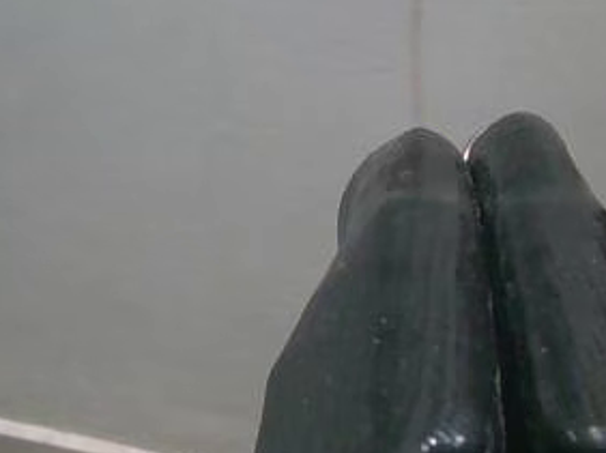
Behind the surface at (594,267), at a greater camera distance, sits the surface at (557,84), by 62.0 centimetres.
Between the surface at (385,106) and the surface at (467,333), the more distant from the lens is the surface at (385,106).
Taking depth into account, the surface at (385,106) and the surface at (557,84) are 15.0 centimetres apart.
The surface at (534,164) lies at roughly 8.3 centimetres from the camera.
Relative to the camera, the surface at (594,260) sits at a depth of 6.9 centimetres.
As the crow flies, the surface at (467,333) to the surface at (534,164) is 2.6 centimetres.
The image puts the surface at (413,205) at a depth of 7.5 centimetres.
